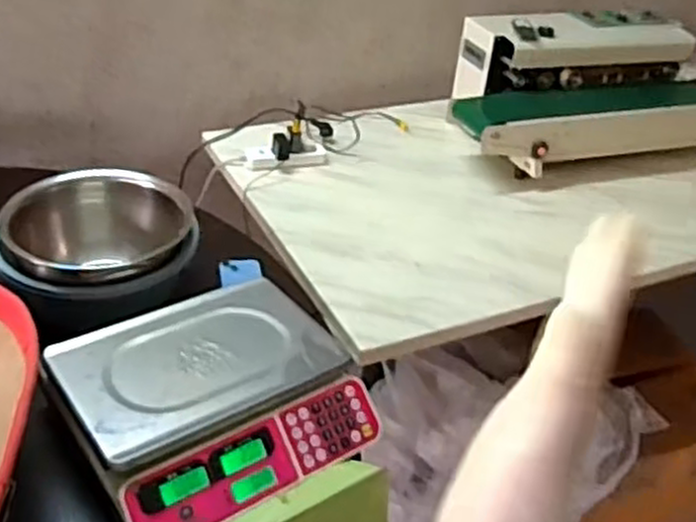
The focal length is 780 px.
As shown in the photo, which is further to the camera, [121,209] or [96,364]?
[121,209]

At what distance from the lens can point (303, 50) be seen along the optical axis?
1.85 metres

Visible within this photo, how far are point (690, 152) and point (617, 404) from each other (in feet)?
2.35

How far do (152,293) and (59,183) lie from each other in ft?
0.74

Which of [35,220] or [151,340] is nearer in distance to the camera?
[151,340]

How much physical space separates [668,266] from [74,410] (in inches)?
43.86

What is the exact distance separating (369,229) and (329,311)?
262 millimetres

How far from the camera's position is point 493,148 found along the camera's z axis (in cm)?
165.7

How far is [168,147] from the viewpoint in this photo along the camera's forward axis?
5.884ft

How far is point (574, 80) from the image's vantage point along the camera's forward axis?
71.14 inches

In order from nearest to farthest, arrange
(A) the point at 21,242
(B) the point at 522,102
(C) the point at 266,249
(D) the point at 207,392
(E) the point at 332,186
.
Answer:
(D) the point at 207,392, (A) the point at 21,242, (C) the point at 266,249, (E) the point at 332,186, (B) the point at 522,102

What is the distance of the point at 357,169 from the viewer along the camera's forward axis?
1.69 m

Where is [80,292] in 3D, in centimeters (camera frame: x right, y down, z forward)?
(-39.7, 4.5, 114.2)

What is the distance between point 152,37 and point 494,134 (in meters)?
0.77

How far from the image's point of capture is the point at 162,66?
1.70 metres

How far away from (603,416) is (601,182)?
57.4 cm

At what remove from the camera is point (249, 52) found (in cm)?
178.7

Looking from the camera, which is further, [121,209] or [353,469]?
[121,209]

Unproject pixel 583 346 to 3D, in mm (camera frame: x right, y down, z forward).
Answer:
(107, 38, 369)

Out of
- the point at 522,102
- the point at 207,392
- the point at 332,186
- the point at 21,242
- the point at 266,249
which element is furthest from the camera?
the point at 522,102

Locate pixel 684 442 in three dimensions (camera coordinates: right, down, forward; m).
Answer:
(0.665, 0.355, 1.632)

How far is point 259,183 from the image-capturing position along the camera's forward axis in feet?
5.28

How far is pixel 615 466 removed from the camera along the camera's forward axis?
4.975ft
